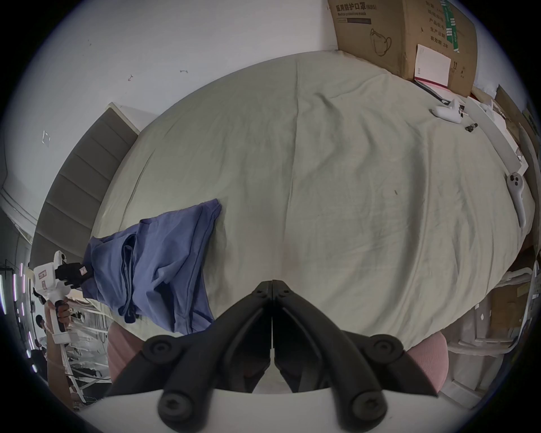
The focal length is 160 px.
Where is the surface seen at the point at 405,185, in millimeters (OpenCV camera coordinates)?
(169, -39, 151)

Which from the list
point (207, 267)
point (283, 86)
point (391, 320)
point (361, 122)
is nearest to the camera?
point (391, 320)

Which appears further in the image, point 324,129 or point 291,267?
point 324,129

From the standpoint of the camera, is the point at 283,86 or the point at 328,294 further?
the point at 283,86

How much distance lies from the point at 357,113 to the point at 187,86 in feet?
3.349

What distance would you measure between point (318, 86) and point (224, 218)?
38.8 centimetres

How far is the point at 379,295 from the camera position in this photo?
11.9 cm

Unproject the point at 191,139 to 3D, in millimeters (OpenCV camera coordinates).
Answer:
(-203, -198, 350)

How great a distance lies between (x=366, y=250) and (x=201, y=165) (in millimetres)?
300

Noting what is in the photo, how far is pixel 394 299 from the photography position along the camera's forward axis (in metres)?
0.111

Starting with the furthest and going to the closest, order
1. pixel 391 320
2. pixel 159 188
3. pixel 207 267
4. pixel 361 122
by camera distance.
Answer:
pixel 159 188 → pixel 361 122 → pixel 207 267 → pixel 391 320

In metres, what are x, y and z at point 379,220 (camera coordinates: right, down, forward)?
(0.119, 0.004, 0.148)

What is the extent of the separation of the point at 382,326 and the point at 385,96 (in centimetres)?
42.6

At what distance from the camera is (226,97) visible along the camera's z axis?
424mm

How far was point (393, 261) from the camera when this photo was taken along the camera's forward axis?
0.127 metres

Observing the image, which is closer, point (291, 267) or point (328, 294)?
point (328, 294)

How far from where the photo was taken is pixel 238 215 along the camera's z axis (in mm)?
204

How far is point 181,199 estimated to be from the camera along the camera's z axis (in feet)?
0.842

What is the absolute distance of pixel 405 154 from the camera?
16.6 centimetres

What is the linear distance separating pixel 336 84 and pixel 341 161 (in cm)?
28.9

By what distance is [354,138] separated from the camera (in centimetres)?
20.2

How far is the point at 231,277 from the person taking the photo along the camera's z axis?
0.565ft

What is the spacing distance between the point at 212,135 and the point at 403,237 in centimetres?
39.4
